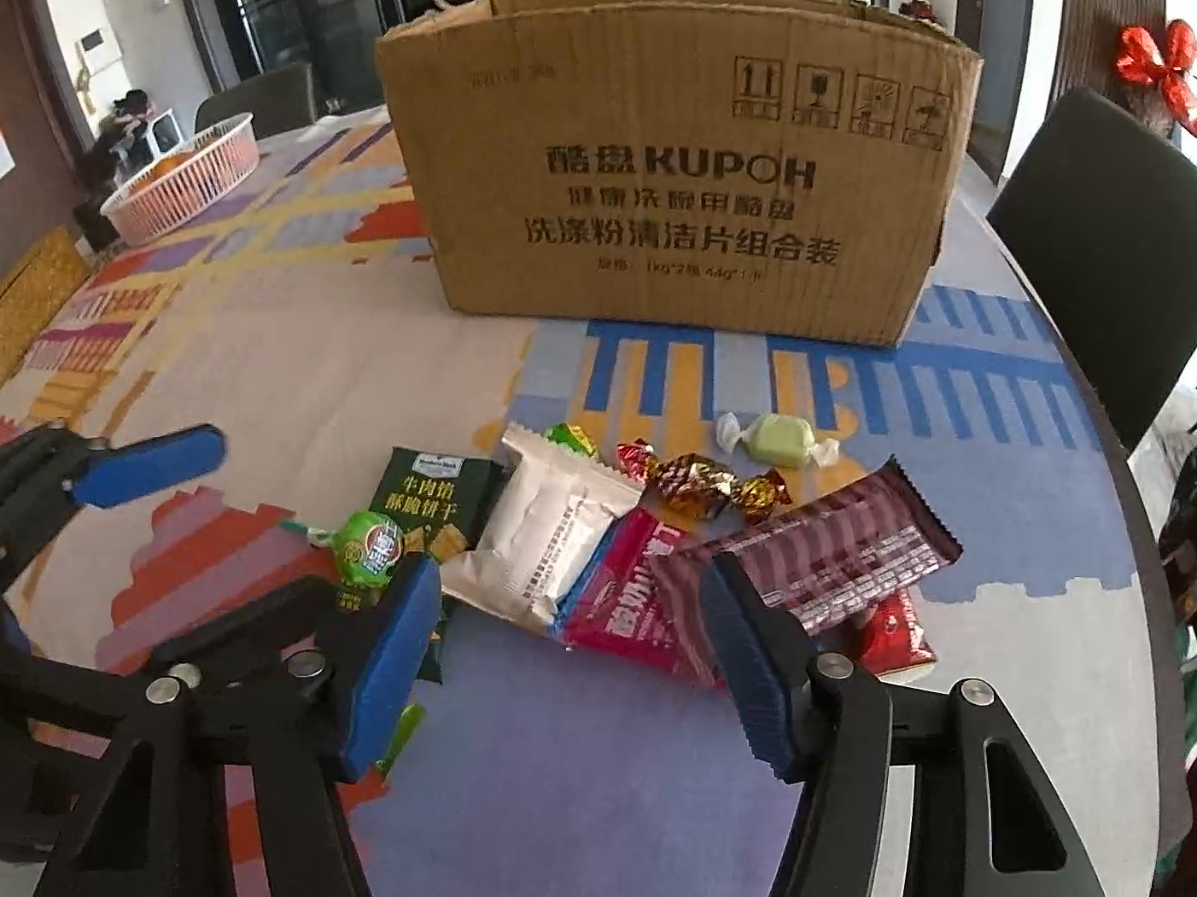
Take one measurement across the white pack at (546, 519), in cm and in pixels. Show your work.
True size ≈ 5.7 cm
Edge pixels: (502, 616), (576, 455)
Apparent size = √((576 − 502)² + (616 − 455)²) = 177 px
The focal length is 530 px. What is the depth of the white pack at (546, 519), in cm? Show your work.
Depth = focal length × true size / apparent size = 530 × 5.7 / 177 = 17.1 cm
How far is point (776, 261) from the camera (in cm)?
20.3
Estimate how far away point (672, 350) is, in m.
0.242
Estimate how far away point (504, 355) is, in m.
0.253
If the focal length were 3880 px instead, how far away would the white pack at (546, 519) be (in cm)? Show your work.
Depth = focal length × true size / apparent size = 3880 × 5.7 / 177 = 124.9 cm
